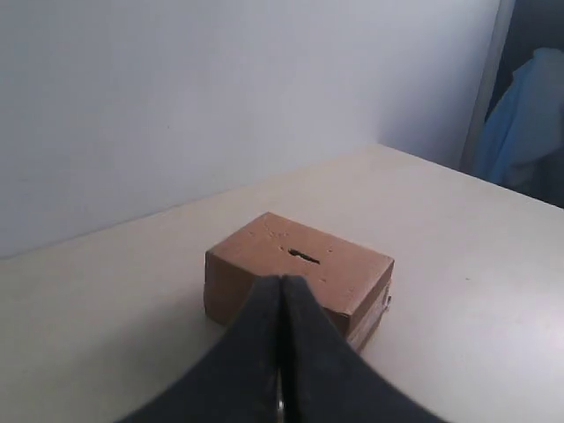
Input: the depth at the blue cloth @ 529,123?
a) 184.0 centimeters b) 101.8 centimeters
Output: a) 184.0 centimeters
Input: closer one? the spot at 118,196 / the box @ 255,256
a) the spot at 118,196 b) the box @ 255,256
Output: b) the box @ 255,256
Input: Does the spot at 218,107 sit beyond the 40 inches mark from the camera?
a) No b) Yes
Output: a) No
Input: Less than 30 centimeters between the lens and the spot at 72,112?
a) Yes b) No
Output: b) No
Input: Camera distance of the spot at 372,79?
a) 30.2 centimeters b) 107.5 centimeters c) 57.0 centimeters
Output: b) 107.5 centimeters
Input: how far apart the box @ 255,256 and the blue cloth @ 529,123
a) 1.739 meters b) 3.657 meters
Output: a) 1.739 meters
